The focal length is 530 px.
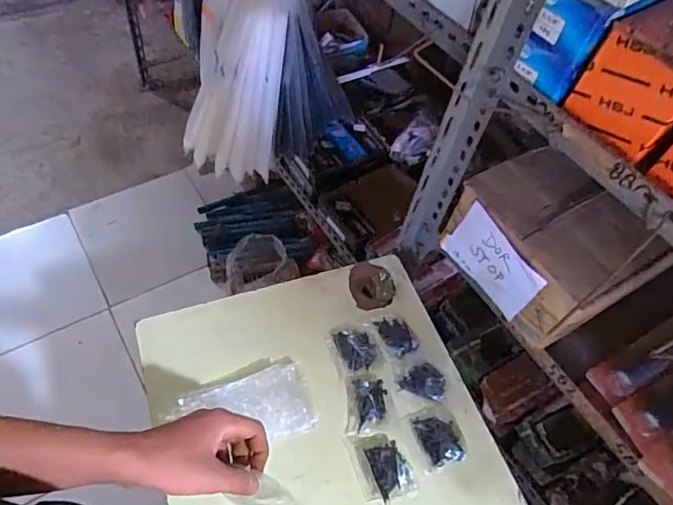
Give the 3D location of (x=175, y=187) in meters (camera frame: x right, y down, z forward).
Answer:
(-0.542, -0.219, 1.763)

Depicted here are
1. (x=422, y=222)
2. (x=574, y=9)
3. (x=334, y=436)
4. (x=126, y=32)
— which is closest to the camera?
(x=574, y=9)

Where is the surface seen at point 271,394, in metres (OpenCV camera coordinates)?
(-0.081, 0.175, 0.653)

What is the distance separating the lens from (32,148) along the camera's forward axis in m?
1.808

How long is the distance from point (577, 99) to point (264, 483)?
48.7cm

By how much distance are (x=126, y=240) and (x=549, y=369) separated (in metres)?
1.356

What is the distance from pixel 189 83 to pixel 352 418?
1902 mm

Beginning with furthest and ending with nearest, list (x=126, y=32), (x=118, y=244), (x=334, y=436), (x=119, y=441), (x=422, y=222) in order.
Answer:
1. (x=126, y=32)
2. (x=118, y=244)
3. (x=422, y=222)
4. (x=334, y=436)
5. (x=119, y=441)

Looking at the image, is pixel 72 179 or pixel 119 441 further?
pixel 72 179

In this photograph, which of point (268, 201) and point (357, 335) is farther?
point (268, 201)

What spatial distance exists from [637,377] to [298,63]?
711 millimetres

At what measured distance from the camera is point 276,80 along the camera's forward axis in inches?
36.93

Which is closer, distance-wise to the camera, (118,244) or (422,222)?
(422,222)

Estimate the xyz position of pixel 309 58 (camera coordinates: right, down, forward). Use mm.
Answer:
(-49, -350, 955)

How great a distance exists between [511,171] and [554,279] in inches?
6.39

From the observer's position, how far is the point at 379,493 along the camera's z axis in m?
0.631

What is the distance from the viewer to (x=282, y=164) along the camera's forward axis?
112.9 centimetres

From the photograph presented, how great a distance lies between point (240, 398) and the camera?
2.120 ft

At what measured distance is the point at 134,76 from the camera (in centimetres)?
223.9

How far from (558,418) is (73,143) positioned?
1.818 m

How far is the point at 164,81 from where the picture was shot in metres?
2.228

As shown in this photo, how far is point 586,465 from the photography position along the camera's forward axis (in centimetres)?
83.7

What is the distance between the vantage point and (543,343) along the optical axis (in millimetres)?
695
